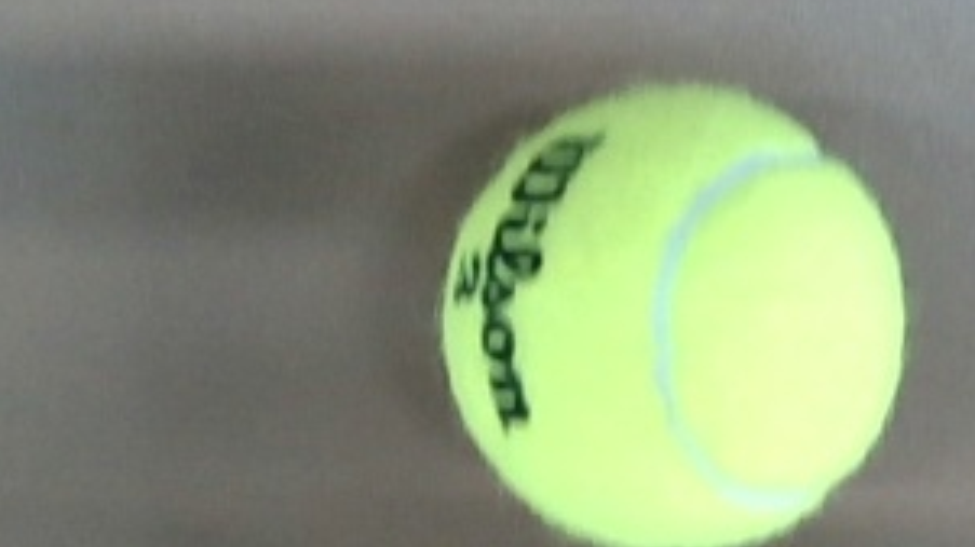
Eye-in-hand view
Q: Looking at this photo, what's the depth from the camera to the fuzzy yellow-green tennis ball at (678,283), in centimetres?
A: About 15.4cm.
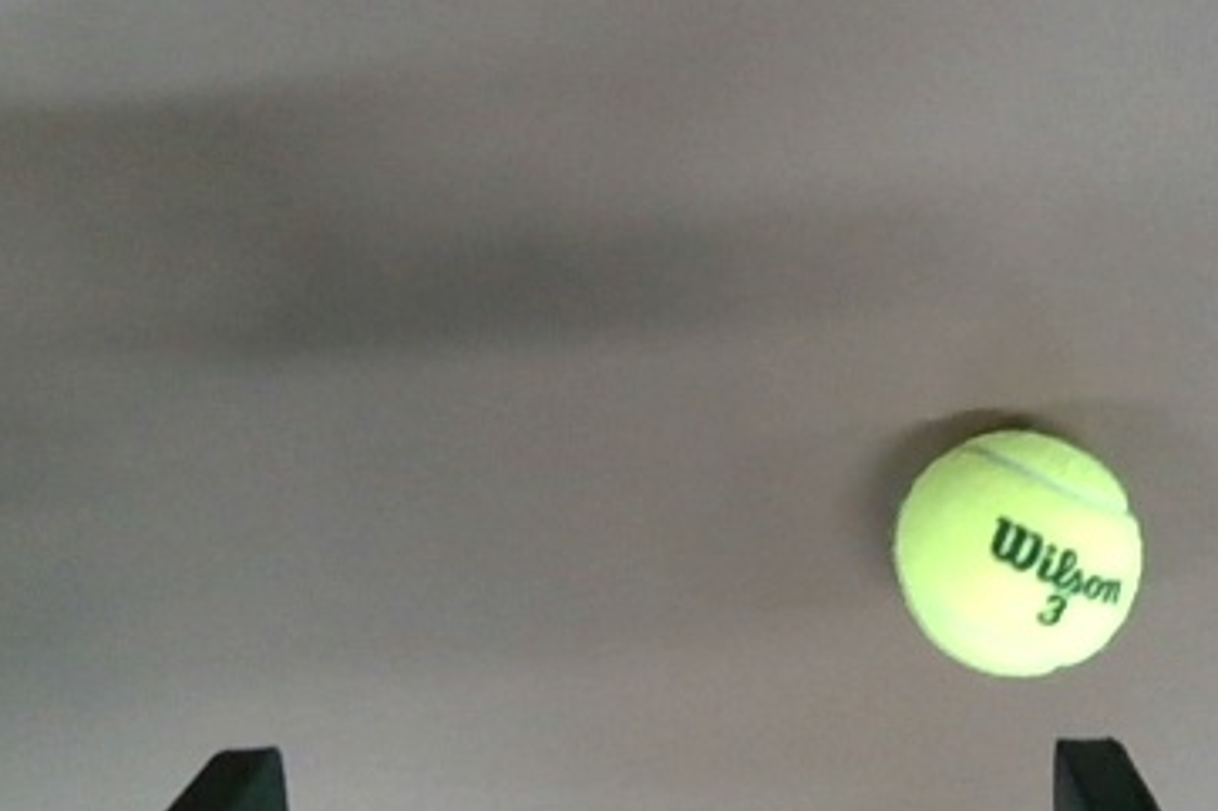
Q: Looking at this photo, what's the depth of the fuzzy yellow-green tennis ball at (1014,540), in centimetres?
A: About 35.3cm.
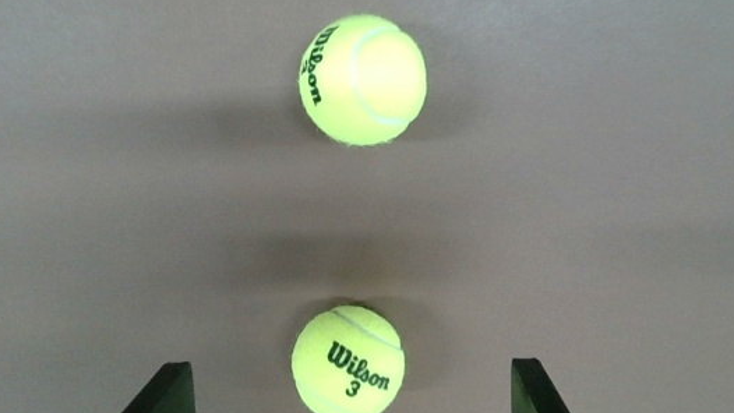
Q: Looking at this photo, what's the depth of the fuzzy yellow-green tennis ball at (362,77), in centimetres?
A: About 26.7cm.
